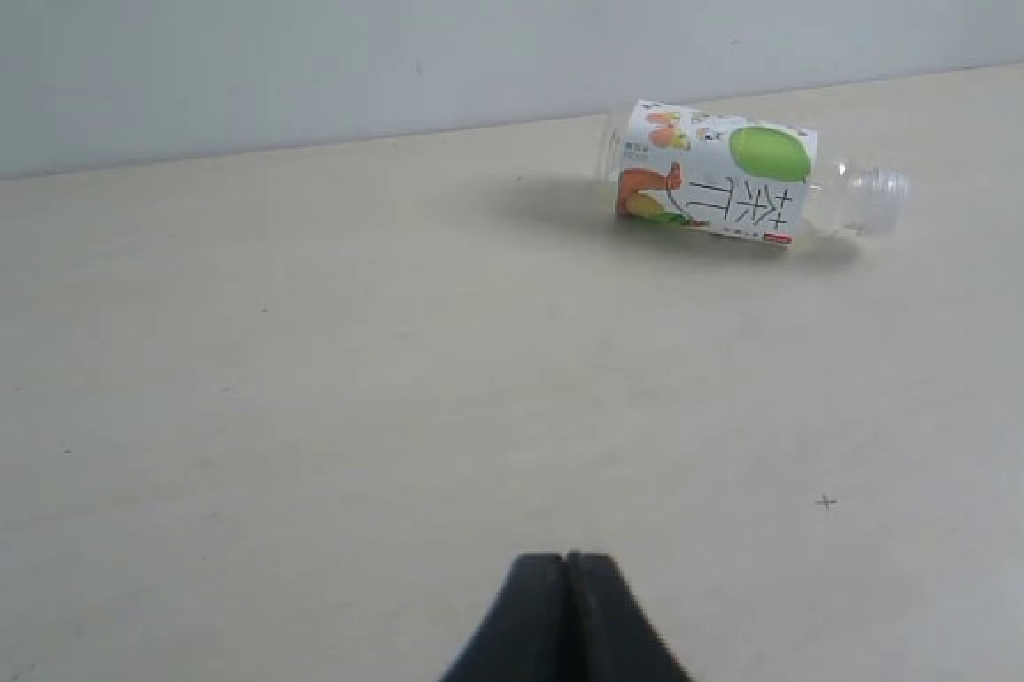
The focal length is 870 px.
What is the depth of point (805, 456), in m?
0.404
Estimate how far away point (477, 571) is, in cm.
34.5
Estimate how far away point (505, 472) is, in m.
0.384
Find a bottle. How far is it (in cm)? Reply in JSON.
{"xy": [730, 176], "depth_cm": 50.2}
